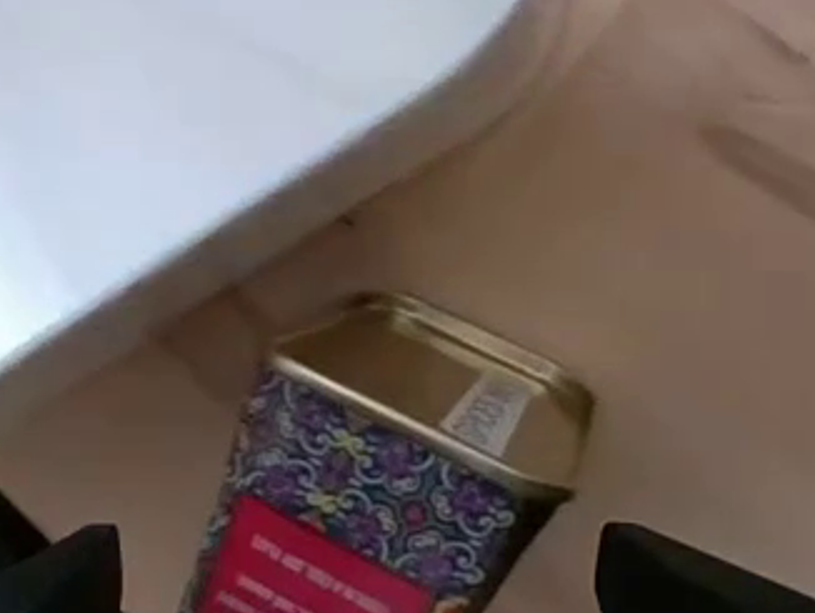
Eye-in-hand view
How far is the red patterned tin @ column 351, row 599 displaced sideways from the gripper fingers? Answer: Close to 0.4 cm left.
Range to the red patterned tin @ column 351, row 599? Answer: I'd estimate 10.8 cm.
